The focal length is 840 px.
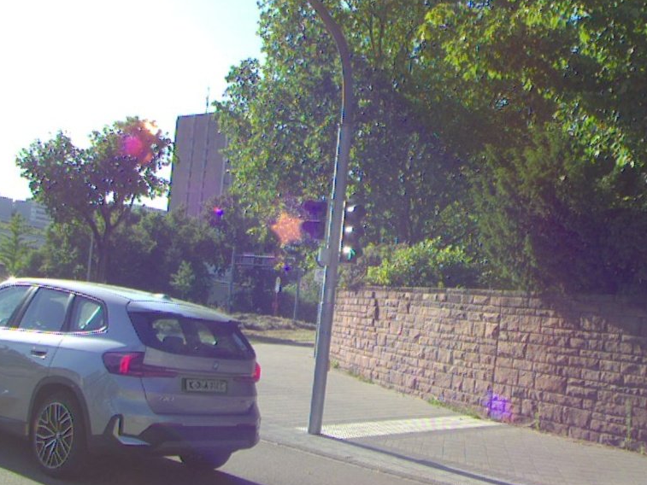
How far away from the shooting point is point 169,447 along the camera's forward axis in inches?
256

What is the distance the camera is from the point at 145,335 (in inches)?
267

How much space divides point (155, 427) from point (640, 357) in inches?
349

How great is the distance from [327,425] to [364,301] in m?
8.59

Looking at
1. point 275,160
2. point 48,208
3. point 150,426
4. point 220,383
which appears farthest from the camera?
point 48,208

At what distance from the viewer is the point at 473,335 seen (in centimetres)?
1612

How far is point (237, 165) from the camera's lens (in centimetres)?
3519

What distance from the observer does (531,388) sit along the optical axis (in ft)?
47.9

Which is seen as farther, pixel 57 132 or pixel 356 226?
pixel 57 132

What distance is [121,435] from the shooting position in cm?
650

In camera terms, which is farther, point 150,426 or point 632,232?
point 632,232

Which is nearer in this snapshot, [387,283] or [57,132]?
[387,283]

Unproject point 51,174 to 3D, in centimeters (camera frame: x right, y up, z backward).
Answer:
(-1521, 358, -4871)

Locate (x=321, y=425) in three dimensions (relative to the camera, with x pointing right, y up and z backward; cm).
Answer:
(-1, -252, -1185)

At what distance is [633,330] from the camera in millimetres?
12949

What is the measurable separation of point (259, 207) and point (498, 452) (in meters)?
30.9

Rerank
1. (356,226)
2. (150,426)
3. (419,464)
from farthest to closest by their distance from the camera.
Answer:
1. (356,226)
2. (419,464)
3. (150,426)

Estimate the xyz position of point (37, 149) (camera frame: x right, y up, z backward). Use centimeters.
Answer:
(-1639, 508, -4994)

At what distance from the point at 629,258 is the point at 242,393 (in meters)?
7.29

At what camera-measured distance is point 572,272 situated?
1359 cm

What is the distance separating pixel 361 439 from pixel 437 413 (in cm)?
397

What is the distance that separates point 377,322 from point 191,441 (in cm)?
1375

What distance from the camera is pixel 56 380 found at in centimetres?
696
